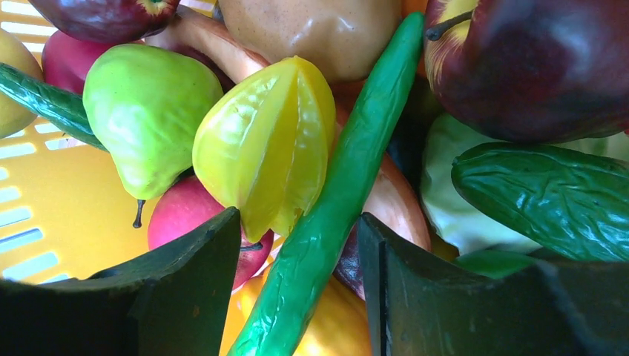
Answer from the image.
(1) Can you see whether the surface at x=80, y=239 or the surface at x=190, y=275 is farther from the camera?
Solution: surface at x=80, y=239
(2) Can you see whether the surface at x=23, y=116 or the surface at x=364, y=245 is farther from the camera?
Solution: surface at x=23, y=116
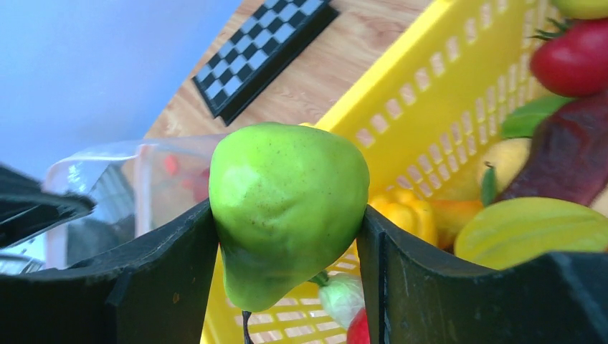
(3) Can you see whether the surface at x=350, y=163 or the surface at x=471, y=170 is farther from the camera?
Solution: surface at x=471, y=170
(4) Can you see whether the surface at x=333, y=127 or the surface at x=359, y=254 is farther from the camera?
Solution: surface at x=333, y=127
